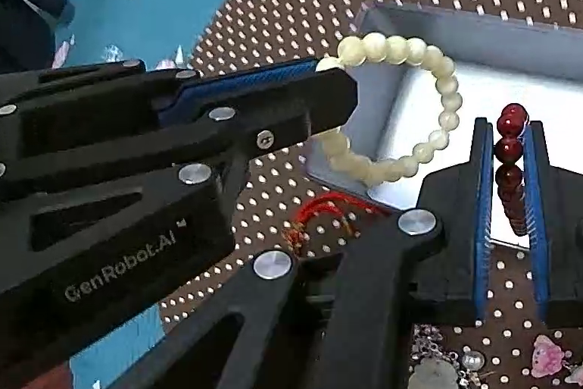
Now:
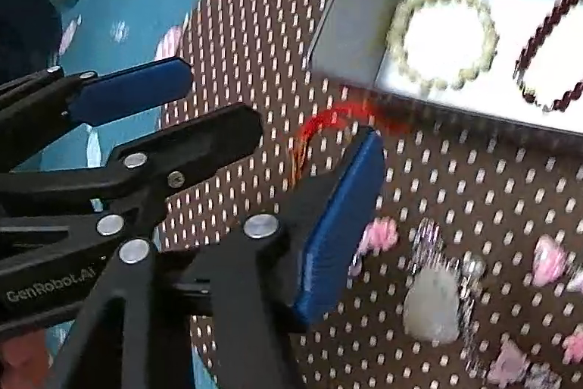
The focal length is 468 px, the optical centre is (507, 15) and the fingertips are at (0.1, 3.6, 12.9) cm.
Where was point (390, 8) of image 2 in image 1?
[384, 111]
